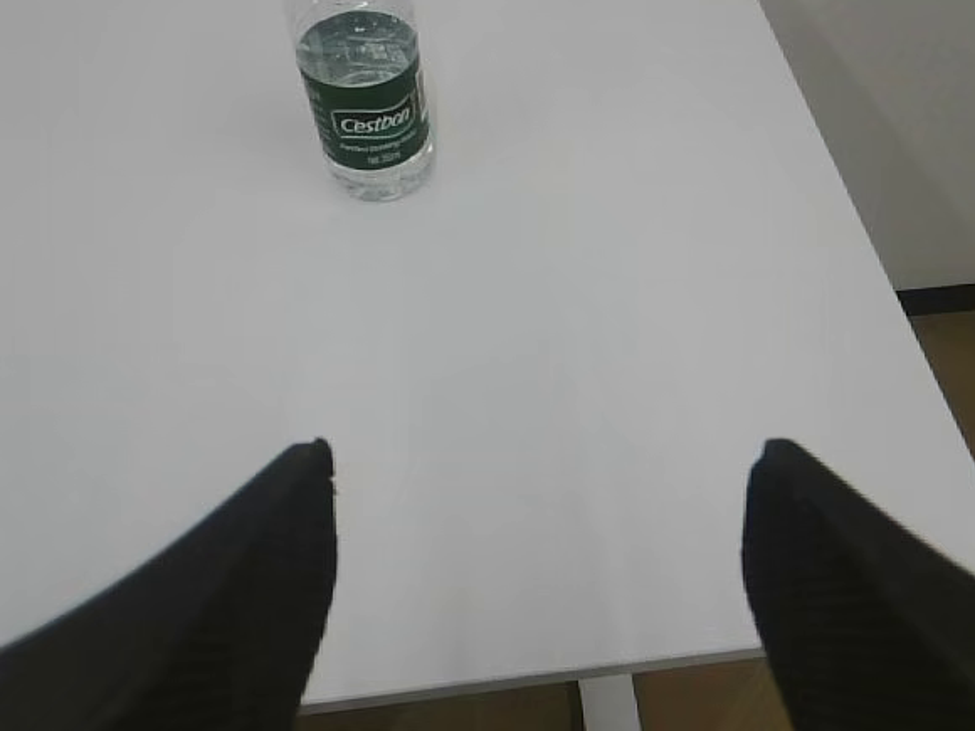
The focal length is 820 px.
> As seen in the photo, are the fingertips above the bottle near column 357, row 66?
no
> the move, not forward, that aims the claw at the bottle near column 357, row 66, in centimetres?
left 7.4 cm, up 1.3 cm
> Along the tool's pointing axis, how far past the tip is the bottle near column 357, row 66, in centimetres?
28.5 cm
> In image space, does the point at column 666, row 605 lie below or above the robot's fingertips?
below
